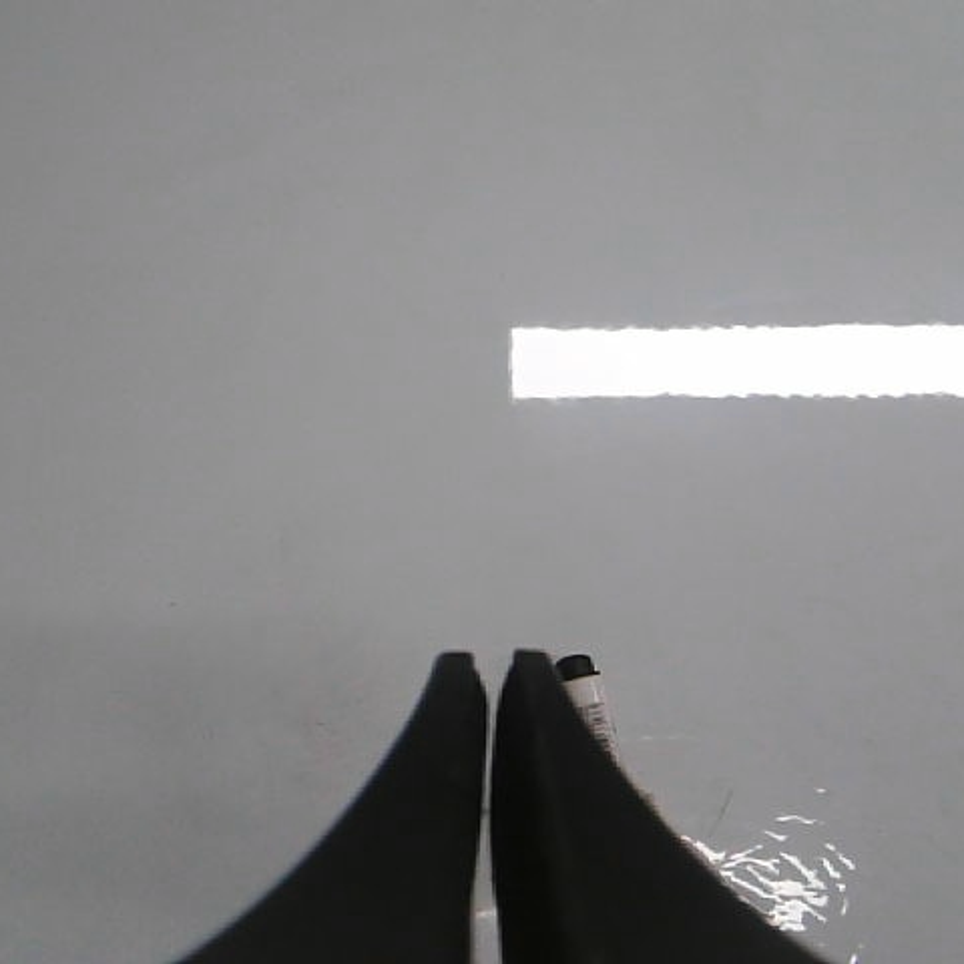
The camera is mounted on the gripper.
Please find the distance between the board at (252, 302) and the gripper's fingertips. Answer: 11.8in
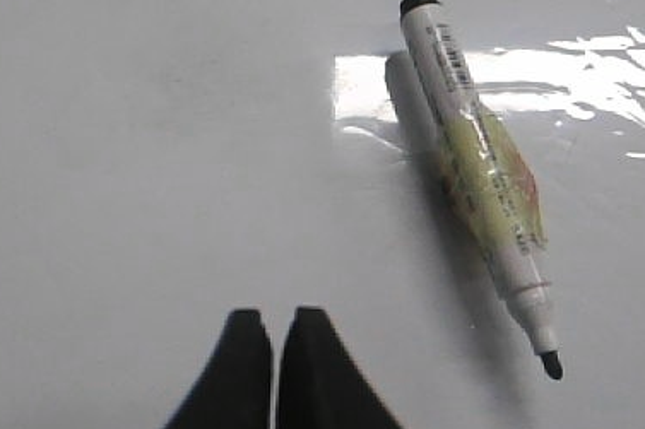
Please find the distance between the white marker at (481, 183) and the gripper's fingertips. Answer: 6.3in
